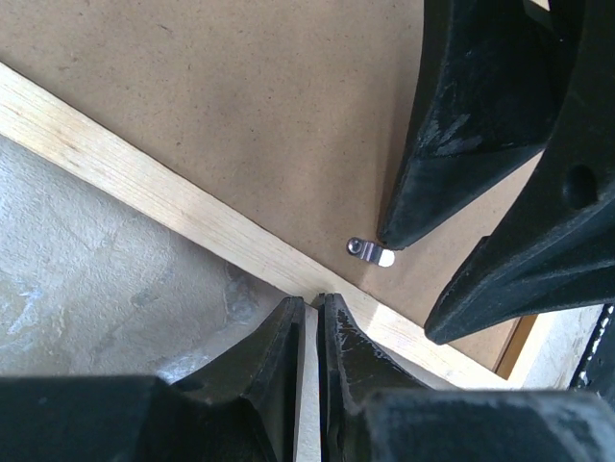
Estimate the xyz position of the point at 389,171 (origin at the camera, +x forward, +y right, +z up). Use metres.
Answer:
(0.167, 0.034, 0.024)

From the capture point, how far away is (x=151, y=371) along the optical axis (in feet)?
0.473

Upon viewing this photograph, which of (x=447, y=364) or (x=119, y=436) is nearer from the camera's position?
(x=119, y=436)

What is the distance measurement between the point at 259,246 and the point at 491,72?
0.290 ft

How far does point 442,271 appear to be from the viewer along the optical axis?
0.188 meters

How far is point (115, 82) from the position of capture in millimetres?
121

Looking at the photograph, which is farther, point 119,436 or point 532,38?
point 532,38

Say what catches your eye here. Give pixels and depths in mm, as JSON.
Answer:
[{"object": "clip", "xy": [371, 252], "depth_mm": 166}]

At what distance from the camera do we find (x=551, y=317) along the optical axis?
219mm

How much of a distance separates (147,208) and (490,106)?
0.108 meters

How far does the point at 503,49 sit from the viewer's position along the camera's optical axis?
0.114 meters

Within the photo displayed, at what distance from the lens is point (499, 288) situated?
113 millimetres

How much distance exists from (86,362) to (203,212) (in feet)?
0.203

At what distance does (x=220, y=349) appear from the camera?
0.507 ft

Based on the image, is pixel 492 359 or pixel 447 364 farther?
pixel 492 359

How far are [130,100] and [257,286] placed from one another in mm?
75

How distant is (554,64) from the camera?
120mm

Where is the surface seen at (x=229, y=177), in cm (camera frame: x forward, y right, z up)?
(13.8, -2.5, 1.7)
